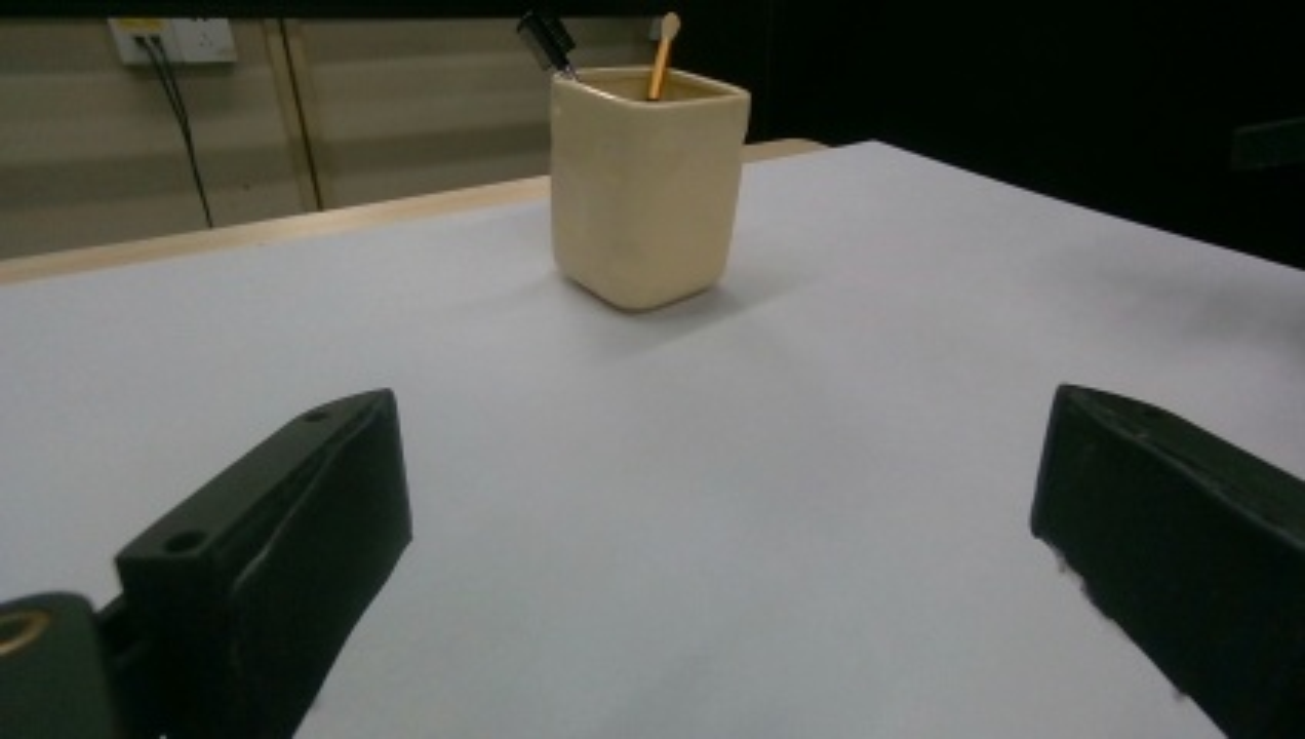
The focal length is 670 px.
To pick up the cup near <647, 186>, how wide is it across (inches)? Something like 3.8 in.
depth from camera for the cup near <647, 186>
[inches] I'd say 12.4 in.
